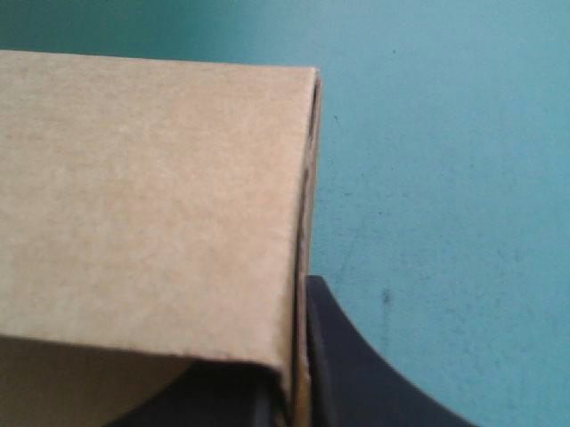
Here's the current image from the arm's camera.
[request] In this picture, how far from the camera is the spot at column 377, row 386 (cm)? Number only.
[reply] 7.1
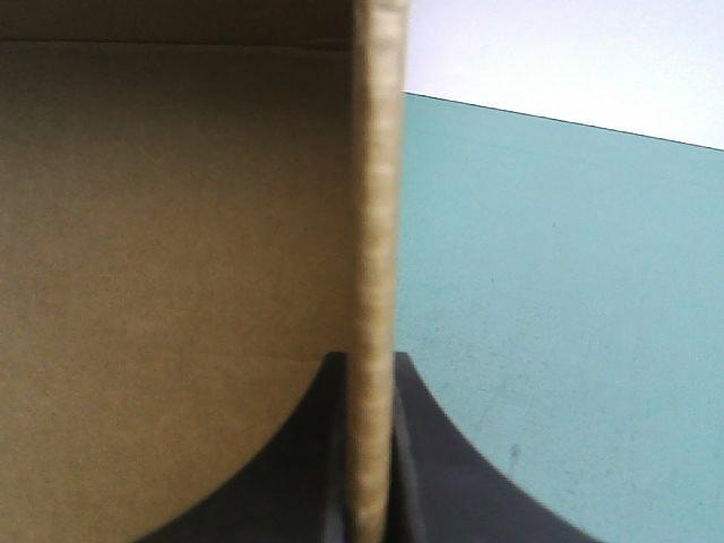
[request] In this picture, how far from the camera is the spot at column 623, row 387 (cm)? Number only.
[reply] 45.4
